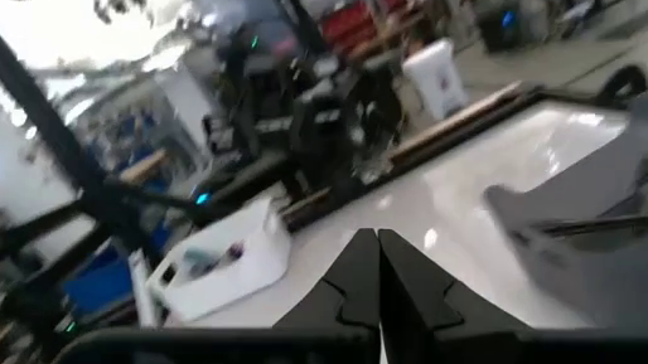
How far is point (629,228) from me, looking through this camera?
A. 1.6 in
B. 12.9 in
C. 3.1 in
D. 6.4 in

B.

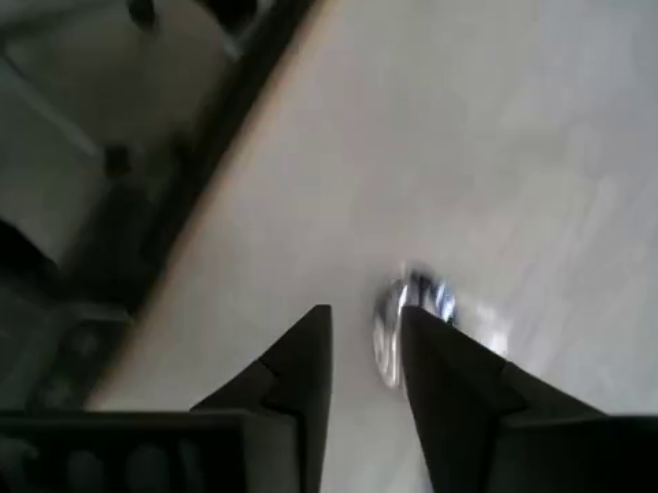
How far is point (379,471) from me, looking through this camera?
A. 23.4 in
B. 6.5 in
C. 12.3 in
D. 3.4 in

B.

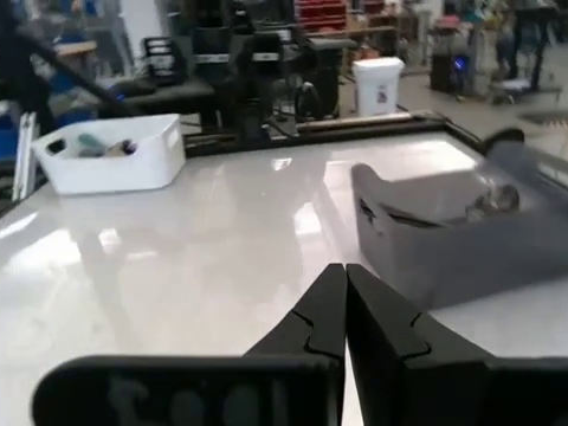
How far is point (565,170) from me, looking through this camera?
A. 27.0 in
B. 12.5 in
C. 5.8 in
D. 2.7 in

B.

